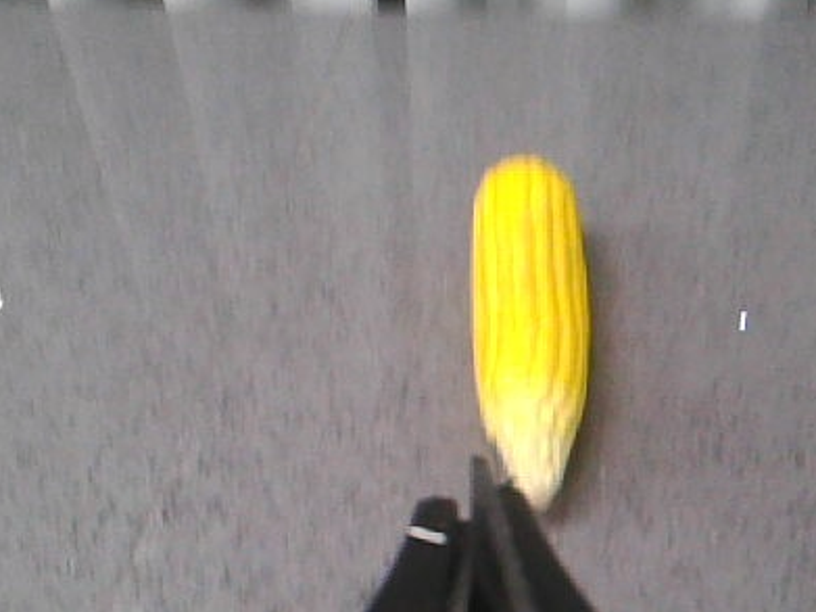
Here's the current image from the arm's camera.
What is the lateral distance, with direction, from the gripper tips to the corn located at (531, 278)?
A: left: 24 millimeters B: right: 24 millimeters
B

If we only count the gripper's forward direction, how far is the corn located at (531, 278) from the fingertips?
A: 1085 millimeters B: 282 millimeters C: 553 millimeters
B

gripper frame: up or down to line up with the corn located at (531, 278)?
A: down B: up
A

